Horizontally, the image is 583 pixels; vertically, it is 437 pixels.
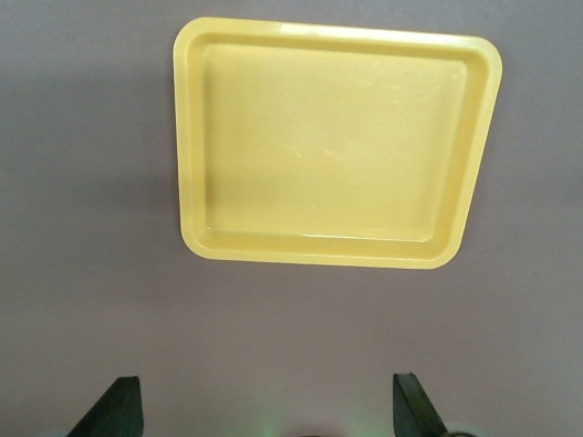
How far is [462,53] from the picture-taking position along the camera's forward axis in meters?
0.442

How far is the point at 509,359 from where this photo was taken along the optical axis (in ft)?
2.006

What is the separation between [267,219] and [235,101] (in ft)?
0.474

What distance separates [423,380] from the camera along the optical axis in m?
0.626

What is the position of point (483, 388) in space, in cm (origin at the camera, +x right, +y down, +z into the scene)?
(29.0, 25.7, 63.3)

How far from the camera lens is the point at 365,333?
1.943 ft

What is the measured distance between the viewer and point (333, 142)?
1.602 feet

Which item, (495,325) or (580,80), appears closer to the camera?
(580,80)

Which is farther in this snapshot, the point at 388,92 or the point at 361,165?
the point at 361,165

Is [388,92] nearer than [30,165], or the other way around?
[388,92]

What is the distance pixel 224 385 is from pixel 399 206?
36.6 cm

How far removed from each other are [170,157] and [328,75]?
0.199 metres

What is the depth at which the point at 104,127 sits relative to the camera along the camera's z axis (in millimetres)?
481

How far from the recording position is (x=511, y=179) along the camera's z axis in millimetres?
505

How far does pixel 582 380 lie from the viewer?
2.057ft

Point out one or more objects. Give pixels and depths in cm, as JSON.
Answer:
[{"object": "yellow tray", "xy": [195, 137], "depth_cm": 47.3}]

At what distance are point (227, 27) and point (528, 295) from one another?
50.3 cm

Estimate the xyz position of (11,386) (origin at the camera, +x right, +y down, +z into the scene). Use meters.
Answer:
(-0.415, 0.250, 0.629)
